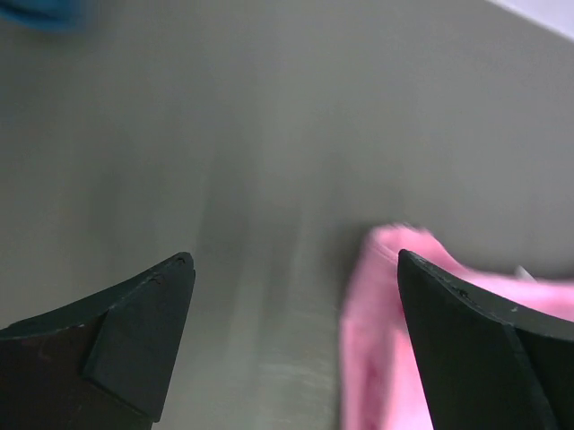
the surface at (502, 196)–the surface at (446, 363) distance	8.1 in
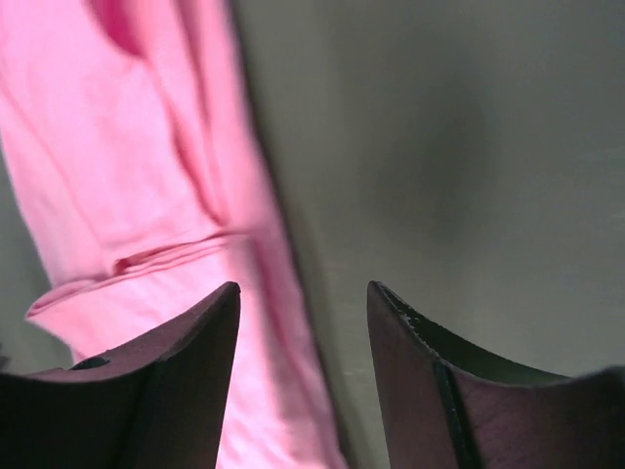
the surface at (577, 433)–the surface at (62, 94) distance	12.0 in
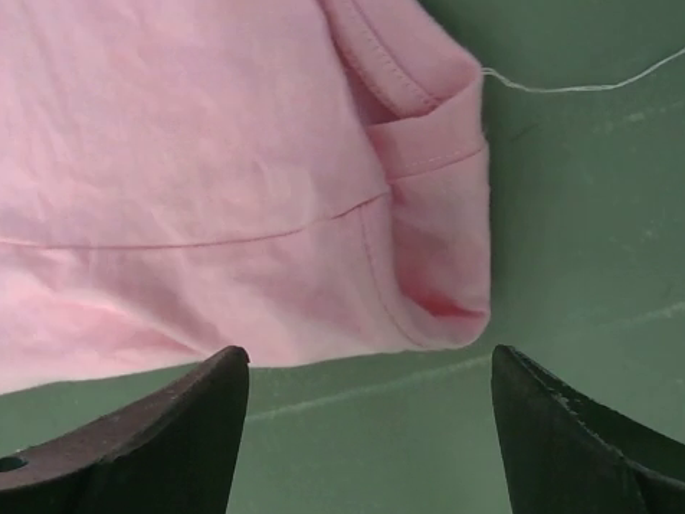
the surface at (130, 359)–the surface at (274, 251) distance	3.0 in
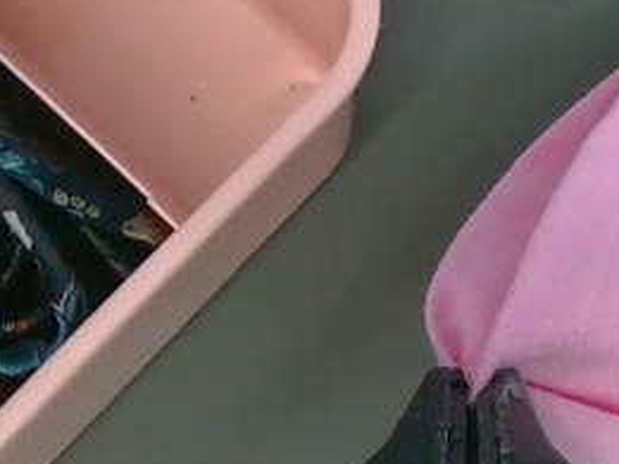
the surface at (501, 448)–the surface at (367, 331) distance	5.7 in
